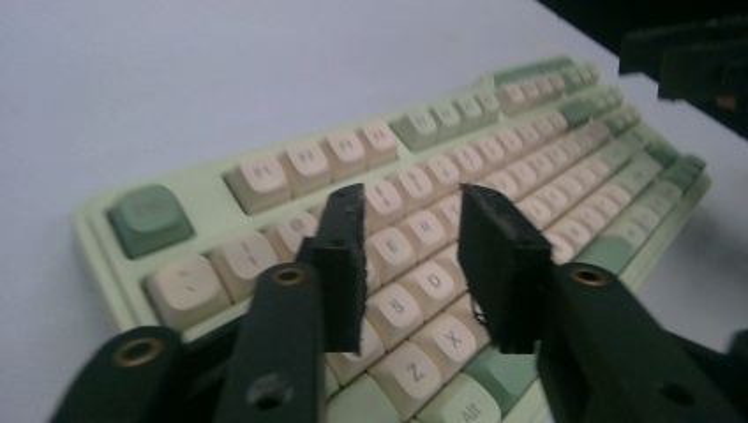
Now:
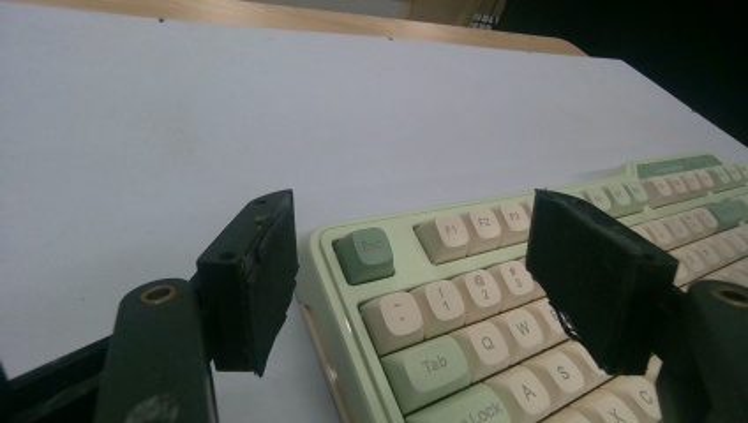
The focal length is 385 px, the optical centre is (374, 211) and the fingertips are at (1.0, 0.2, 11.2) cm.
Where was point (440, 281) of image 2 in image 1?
[249, 233]
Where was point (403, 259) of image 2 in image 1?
[204, 216]
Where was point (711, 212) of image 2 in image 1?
[562, 113]
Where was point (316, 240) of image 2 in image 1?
[83, 215]
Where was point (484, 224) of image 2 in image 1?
[306, 160]
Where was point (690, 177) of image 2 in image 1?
[543, 81]
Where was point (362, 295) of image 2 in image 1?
[146, 268]
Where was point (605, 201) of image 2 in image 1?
[454, 116]
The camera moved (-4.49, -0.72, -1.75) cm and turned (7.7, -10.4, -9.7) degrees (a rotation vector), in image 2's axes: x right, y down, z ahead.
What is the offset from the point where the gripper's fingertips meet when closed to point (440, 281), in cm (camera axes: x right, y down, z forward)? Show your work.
Same point in image 1: (249, 233)
Lens distortion: small
Corrected for the turn = (249, 233) rotated by (-7.7, 10.4, 9.7) degrees = (315, 268)
Disparity in x = 315 − 440 = -125 px
Pixels from centre = 315 − 374 = -59 px
Depth = (focal length × move right − pixels from centre × move ahead) / disparity = (385 × (-4.49) − (-59) × (-1.75)) / (-125) = (-1728.65 − 103.25) / (-125) = -1831.9 / (-125) = 14.7 cm
Right of the camera = (x − centre x) × depth / focal length = (440 − 374) × 14.7 / 385 = 2.5 cm
Down from the camera = (y − centre y) × depth / focal length = (281 − 211) × 14.7 / 385 = 2.7 cm
Offset = (right, down, depth) − fingertips = (2.5, 2.7, 14.7) − (1.0, 0.2, 11.2) = (1.5, 2.5, 3.5) cm
Would closing now pinch that exact spot? no
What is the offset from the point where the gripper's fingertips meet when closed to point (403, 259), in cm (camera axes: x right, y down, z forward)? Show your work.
Same point in image 1: (204, 216)
Lens distortion: small
Corrected for the turn = (204, 216) rotated by (-7.7, 10.4, 9.7) degrees = (278, 245)
Disparity in x = 278 − 403 = -125 px
Pixels from centre = 278 − 374 = -96 px
Depth = (focal length × move right − pixels from centre × move ahead) / disparity = (385 × (-4.49) − (-96) × (-1.75)) / (-125) = (-1728.65 − 168) / (-125) = -1896.65 / (-125) = 15.2 cm
Right of the camera = (x − centre x) × depth / focal length = (403 − 374) × 15.2 / 385 = 1.1 cm
Down from the camera = (y − centre y) × depth / focal length = (259 − 211) × 15.2 / 385 = 1.9 cm
Offset = (right, down, depth) − fingertips = (1.1, 1.9, 15.2) − (1.0, 0.2, 11.2) = (0.1, 1.7, 4.0) cm
Would closing now pinch that exact spot? no
